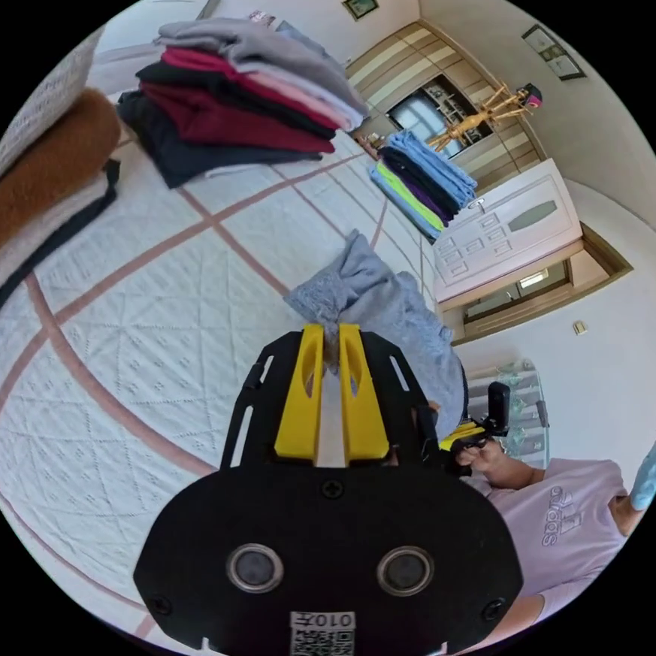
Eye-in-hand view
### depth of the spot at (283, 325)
It's 9.1 inches away.

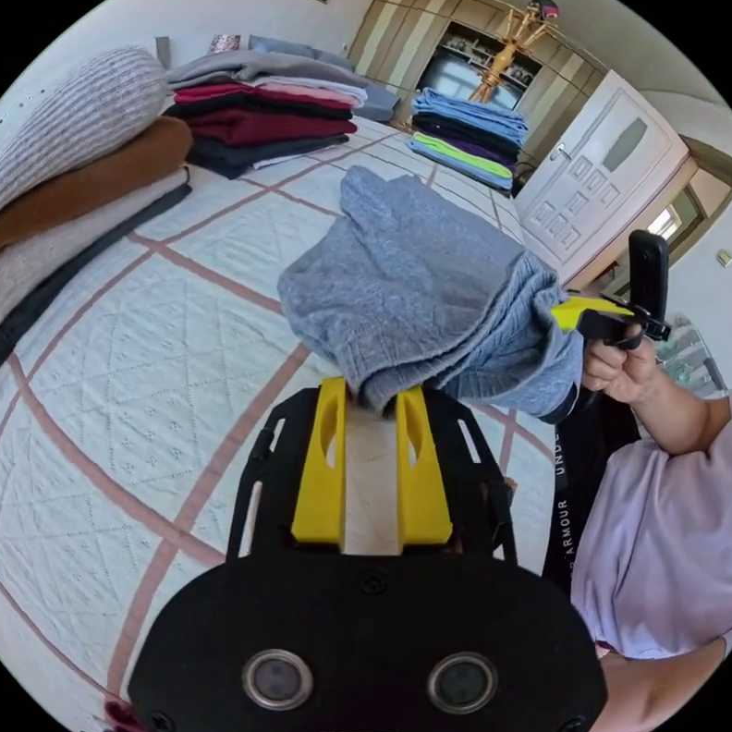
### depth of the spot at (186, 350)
It's 7.2 inches away.

